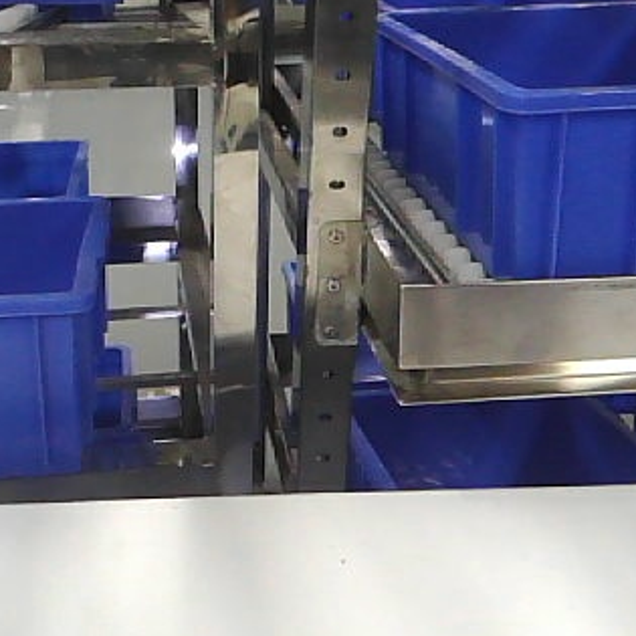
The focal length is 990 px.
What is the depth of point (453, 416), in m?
1.375
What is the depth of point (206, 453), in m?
0.940
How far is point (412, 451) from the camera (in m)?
1.393
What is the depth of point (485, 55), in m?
1.161
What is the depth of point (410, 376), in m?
0.811
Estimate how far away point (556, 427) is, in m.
1.429
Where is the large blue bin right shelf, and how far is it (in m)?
(602, 134), 0.745 m
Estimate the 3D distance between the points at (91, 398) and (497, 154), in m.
0.421
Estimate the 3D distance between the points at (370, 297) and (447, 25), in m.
0.407
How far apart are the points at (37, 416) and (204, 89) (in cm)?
33.4
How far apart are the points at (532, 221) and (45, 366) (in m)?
0.425
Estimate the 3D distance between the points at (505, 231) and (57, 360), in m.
0.392
